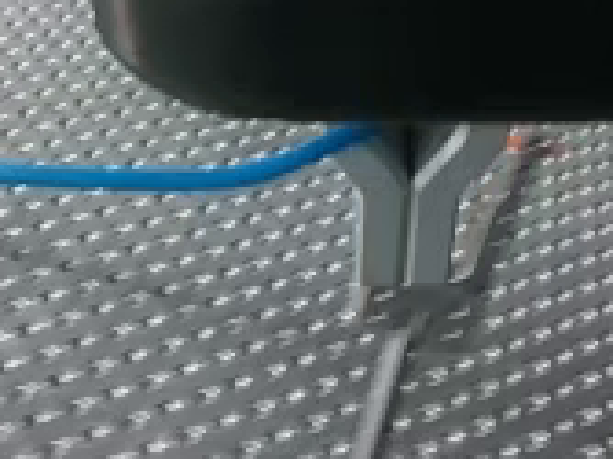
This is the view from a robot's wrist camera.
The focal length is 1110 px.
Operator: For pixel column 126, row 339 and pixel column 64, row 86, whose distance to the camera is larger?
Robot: Pixel column 64, row 86.
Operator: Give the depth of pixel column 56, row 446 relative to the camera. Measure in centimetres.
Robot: 37.8 centimetres.
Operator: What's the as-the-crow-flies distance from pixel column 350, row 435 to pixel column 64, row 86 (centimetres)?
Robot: 25.3 centimetres.
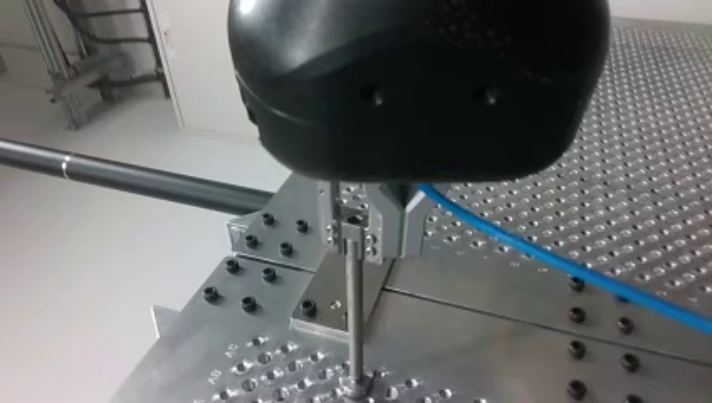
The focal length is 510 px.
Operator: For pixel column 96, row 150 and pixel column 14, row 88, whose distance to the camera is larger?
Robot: Pixel column 14, row 88.
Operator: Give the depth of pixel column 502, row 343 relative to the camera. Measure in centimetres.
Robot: 32.6 centimetres.
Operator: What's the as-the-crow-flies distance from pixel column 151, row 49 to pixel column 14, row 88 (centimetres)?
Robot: 79.0 centimetres.
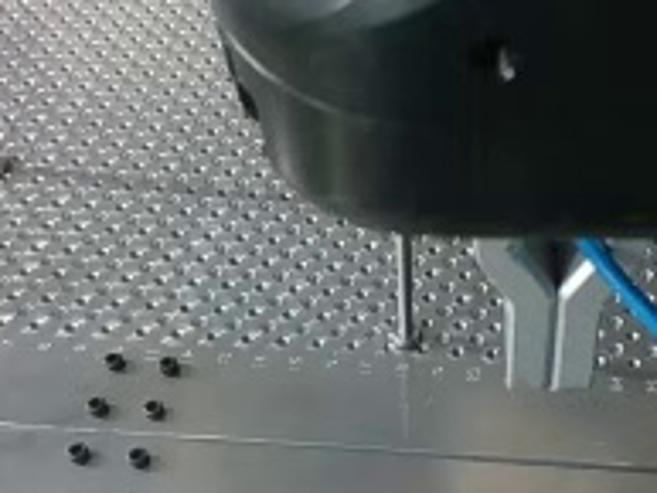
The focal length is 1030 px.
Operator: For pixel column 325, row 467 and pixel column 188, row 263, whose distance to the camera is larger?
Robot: Pixel column 188, row 263.
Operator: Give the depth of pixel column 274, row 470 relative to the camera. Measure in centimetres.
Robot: 53.5 centimetres.
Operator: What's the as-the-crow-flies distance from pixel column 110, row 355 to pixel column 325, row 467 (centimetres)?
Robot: 14.4 centimetres.
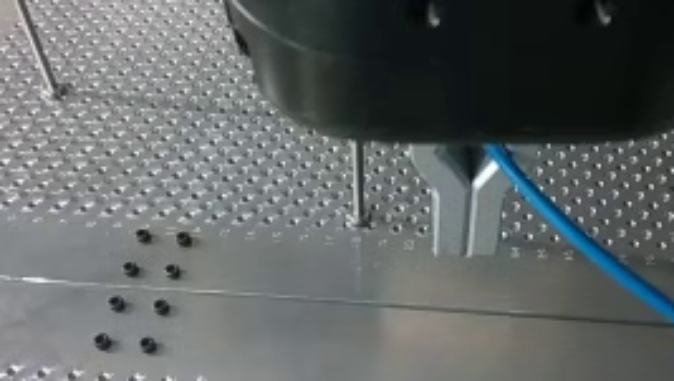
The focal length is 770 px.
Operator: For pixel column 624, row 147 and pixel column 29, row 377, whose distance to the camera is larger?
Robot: Pixel column 624, row 147.
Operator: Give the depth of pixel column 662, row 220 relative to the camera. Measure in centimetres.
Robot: 57.9 centimetres.
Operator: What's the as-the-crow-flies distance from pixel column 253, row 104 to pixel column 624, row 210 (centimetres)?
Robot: 32.8 centimetres.
